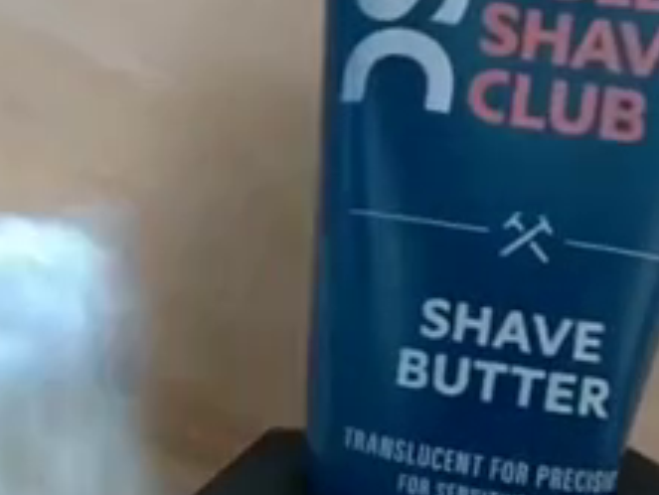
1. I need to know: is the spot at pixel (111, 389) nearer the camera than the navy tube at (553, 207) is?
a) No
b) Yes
a
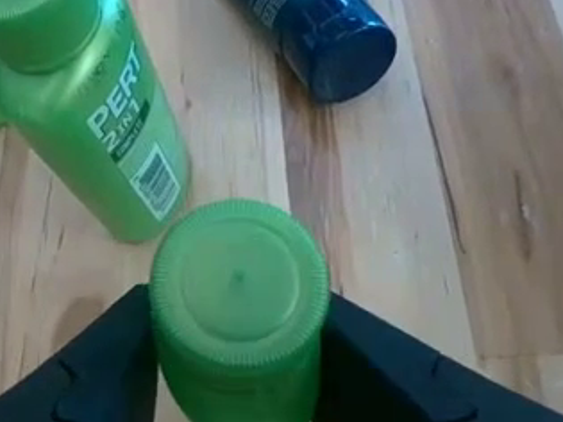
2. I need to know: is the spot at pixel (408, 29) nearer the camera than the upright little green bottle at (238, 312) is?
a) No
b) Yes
a
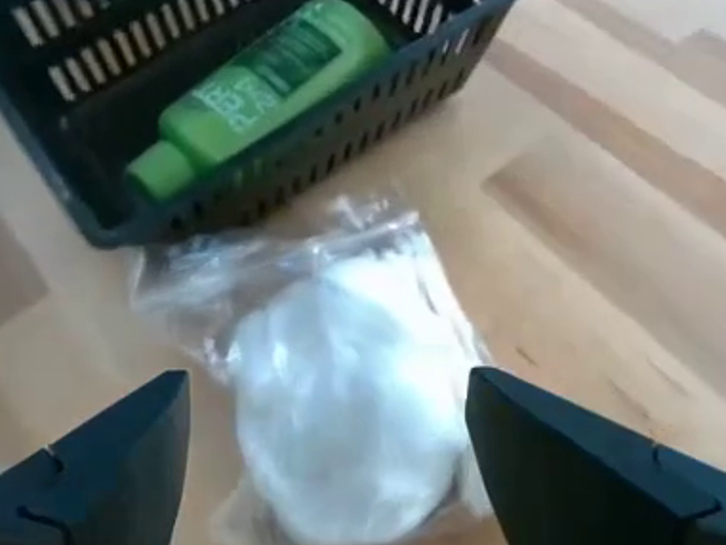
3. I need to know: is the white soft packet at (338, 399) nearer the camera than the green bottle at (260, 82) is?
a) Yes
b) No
a
